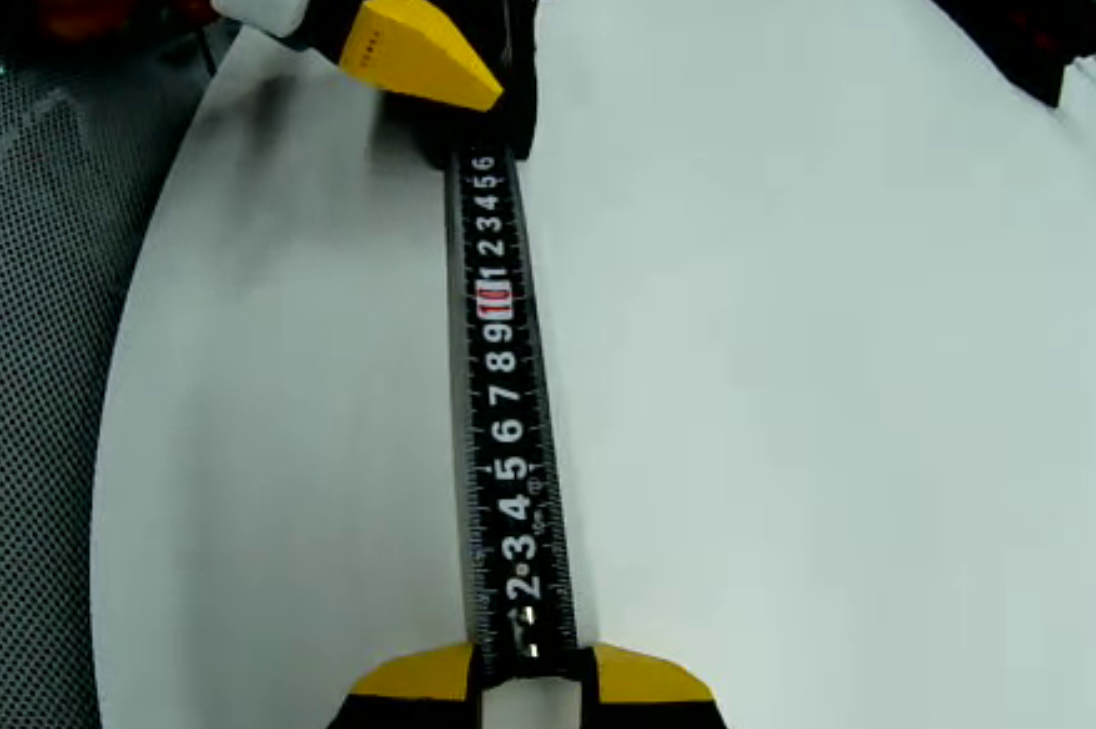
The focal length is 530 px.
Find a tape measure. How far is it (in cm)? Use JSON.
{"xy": [518, 570], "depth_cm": 11.5}
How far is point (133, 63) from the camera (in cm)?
19.4
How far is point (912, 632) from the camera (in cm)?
12.0
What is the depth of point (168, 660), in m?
0.12
